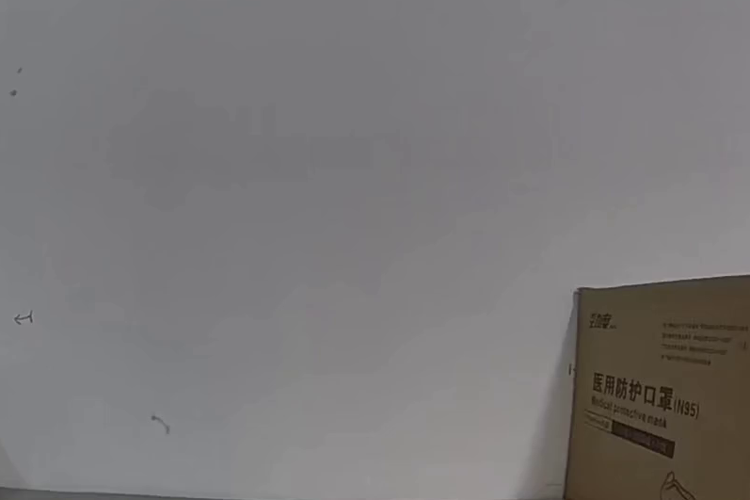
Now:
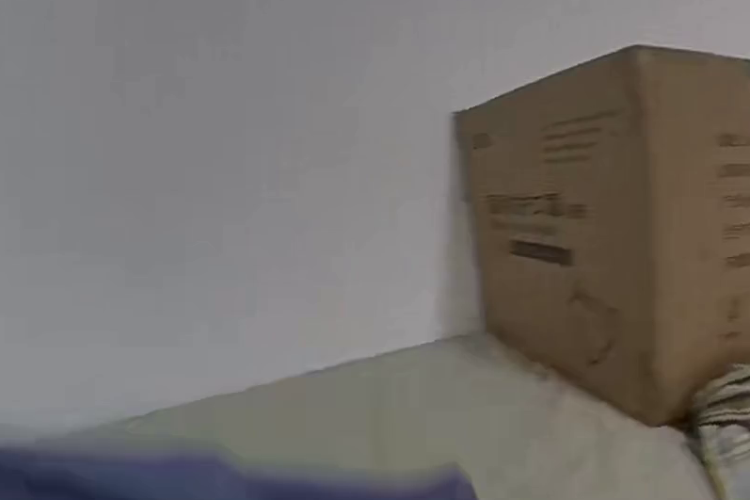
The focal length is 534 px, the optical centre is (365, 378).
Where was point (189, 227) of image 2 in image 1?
[316, 338]
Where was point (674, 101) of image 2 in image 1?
out of view
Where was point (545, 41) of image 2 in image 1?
[669, 237]
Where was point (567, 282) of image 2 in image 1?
[664, 471]
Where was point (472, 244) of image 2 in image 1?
[569, 416]
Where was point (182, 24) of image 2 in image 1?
[355, 143]
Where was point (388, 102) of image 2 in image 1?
[523, 267]
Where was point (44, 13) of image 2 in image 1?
[228, 91]
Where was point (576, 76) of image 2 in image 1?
[715, 287]
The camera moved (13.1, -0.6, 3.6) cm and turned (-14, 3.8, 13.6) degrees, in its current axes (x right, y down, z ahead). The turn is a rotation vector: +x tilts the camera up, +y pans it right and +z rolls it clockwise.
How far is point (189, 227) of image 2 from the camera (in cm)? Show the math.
Same point in image 1: (316, 338)
Lens distortion: too large to triangulate
Depth by eye ≈ 101.8 cm
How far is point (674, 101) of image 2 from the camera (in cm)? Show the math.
Same point in image 1: out of view, so can't triangulate
Depth by eye ≈ 52.5 cm
